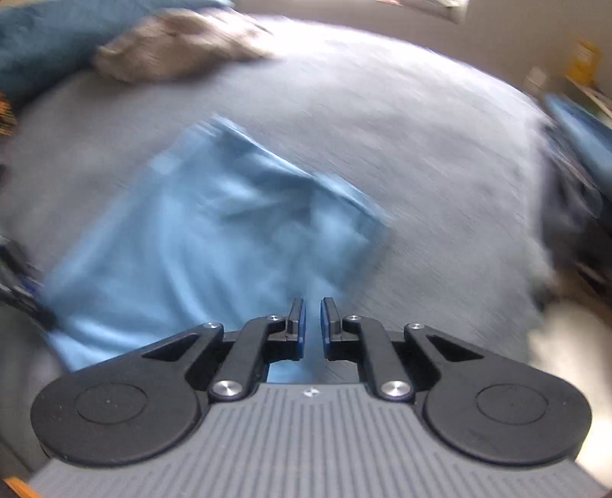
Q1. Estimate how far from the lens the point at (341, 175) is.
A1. ~27.6 centimeters.

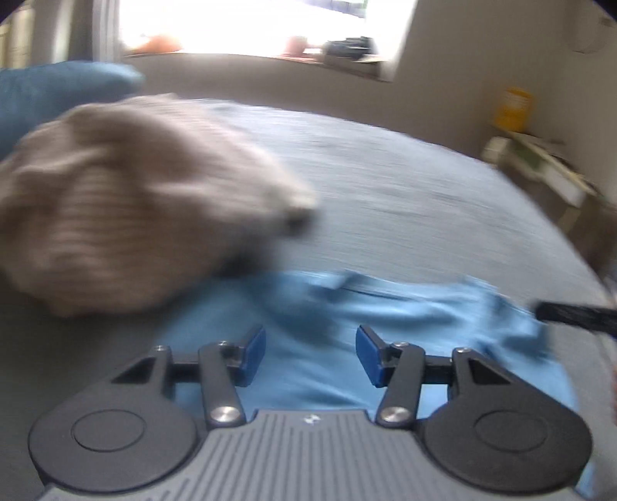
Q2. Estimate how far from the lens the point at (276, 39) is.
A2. ~143.3 centimeters.

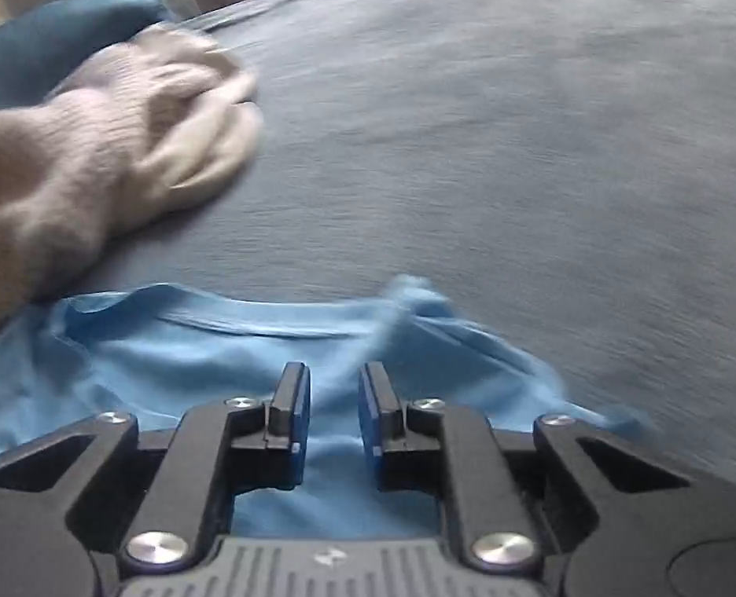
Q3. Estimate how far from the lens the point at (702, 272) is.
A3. ~20.6 centimeters.

